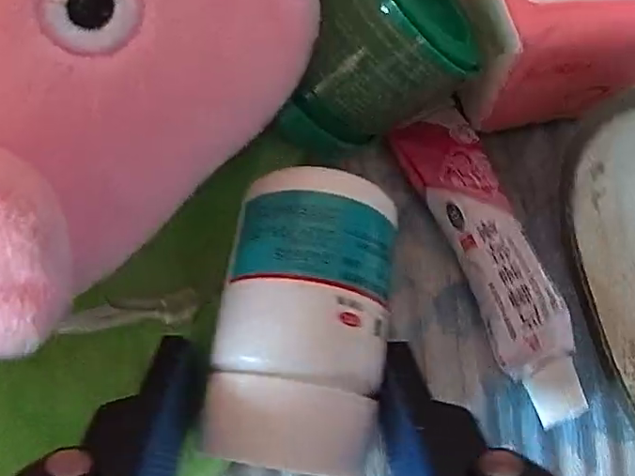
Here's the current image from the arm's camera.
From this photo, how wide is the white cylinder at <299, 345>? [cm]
My estimate is 3 cm.
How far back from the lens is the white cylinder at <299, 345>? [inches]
It's about 4 in away.
